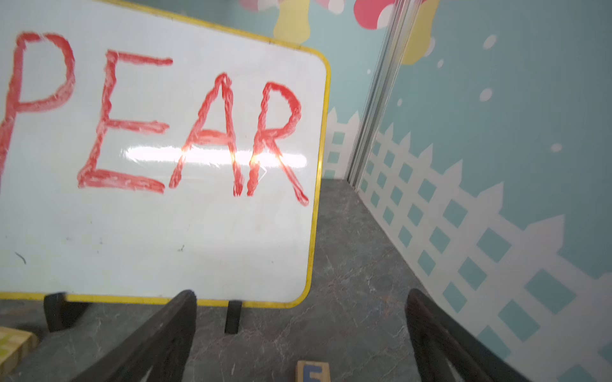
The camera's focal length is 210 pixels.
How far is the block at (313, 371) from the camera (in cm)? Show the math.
Physical span ≈ 3.1 cm
Edge pixels: (295, 371), (329, 371)
Span in the image = 329 - 295 = 34 px
Distance from the camera = focal length · physical span / span in the image = 210 · 3.1 / 34 = 19.1 cm
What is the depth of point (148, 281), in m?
0.217
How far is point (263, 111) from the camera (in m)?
0.255
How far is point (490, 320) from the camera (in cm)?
26.0
